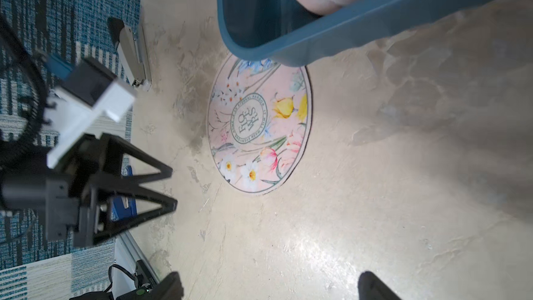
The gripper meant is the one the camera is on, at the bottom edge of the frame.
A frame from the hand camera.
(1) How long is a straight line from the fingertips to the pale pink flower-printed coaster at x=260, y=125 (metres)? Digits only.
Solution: 0.183
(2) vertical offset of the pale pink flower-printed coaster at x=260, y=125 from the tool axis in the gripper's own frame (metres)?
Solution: up by 0.023
